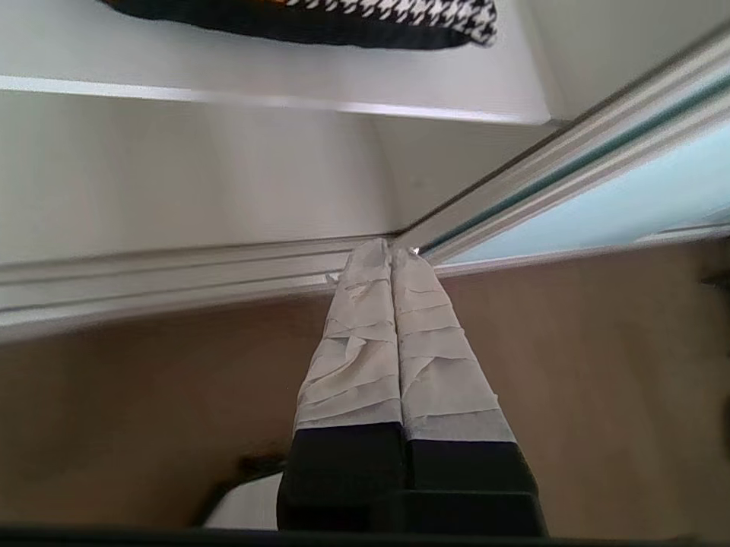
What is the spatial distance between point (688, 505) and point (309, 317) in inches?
52.24

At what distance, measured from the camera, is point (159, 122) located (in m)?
0.89

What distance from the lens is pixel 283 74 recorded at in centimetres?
50.8

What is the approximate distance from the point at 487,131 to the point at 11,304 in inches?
29.95

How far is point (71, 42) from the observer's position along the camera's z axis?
403 millimetres

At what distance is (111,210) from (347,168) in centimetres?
49.1

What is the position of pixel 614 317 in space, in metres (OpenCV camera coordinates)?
(0.723, 0.128, 1.477)

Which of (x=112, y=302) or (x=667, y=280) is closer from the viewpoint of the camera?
(x=112, y=302)

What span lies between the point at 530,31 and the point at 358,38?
14.90 inches

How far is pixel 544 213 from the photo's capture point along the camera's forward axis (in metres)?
0.80

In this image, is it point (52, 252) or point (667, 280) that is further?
point (667, 280)

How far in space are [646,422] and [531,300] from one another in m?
0.55

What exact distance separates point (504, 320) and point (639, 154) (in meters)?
0.65

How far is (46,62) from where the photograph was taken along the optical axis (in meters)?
0.39

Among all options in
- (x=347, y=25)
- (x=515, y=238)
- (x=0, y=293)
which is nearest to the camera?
(x=347, y=25)

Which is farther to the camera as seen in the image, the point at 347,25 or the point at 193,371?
the point at 193,371

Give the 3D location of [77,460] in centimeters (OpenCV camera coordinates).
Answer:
(-43.8, 28.5, 72.9)

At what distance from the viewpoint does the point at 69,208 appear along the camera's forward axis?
29.91 inches

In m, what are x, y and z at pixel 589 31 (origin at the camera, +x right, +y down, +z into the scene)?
(0.294, -0.318, 0.671)

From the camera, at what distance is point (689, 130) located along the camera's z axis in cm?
62.0

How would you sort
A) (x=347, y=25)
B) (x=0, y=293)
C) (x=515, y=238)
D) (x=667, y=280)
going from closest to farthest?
1. (x=347, y=25)
2. (x=0, y=293)
3. (x=515, y=238)
4. (x=667, y=280)

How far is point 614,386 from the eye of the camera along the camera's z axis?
4.684 feet

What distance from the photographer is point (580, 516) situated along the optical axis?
1.28m
